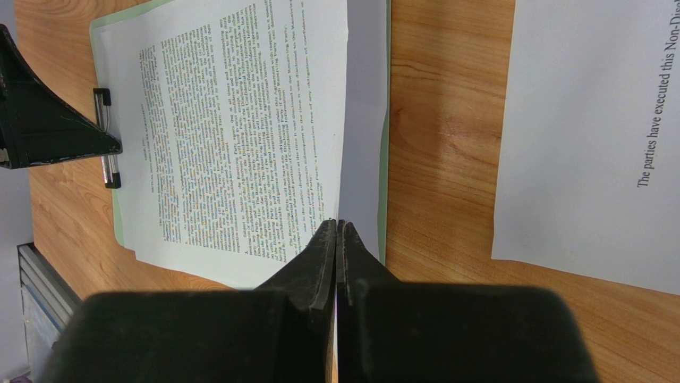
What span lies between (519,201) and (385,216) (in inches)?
2.55

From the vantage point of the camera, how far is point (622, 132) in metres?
0.12

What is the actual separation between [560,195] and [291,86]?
147 millimetres

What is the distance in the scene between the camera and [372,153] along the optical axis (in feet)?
0.58

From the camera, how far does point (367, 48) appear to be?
16.9 centimetres

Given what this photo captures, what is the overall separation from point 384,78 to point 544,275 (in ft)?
0.38

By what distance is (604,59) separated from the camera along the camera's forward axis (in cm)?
12.3

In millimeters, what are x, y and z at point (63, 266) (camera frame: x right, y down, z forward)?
(-384, 107, 478)

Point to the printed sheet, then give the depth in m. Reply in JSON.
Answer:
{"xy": [239, 136], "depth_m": 0.232}

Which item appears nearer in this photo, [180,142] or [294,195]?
[294,195]

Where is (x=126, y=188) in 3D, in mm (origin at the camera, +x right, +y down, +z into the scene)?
(-204, -2, 333)

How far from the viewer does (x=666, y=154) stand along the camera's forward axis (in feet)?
0.39

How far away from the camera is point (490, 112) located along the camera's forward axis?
147 millimetres

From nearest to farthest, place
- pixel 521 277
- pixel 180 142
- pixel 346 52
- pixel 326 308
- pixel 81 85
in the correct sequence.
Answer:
1. pixel 326 308
2. pixel 521 277
3. pixel 346 52
4. pixel 180 142
5. pixel 81 85

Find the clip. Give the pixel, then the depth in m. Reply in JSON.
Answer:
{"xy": [107, 139], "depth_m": 0.312}

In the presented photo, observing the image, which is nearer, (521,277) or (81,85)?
(521,277)

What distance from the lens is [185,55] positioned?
0.825 feet

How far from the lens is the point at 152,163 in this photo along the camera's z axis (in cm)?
29.9

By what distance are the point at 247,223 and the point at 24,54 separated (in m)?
0.42
